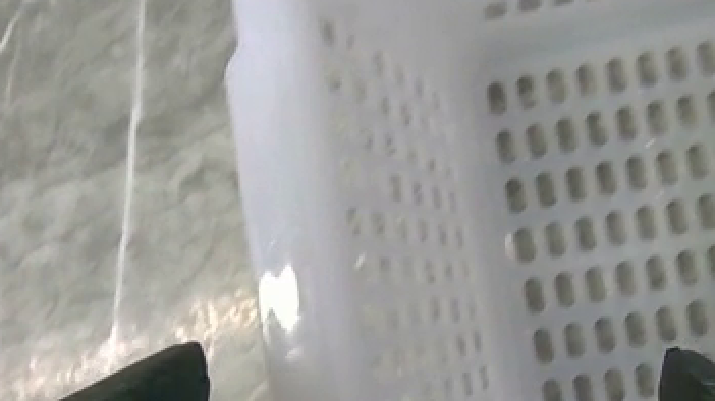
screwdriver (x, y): Not in frame
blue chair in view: No
